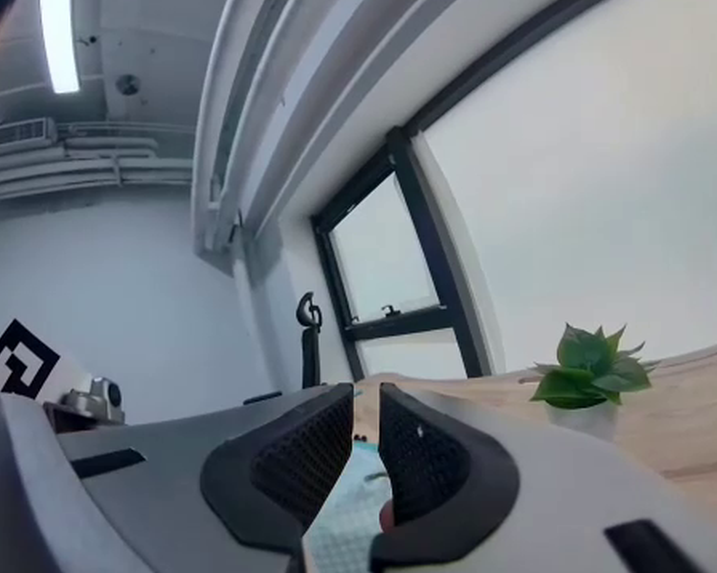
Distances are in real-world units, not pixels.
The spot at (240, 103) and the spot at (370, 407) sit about 8.0 feet from each other.
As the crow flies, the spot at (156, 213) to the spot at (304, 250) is 5.6 feet.
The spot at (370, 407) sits 2.2 feet from the camera.
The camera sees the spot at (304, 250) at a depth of 5.4 feet.
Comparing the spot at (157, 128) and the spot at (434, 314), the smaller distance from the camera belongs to the spot at (434, 314).
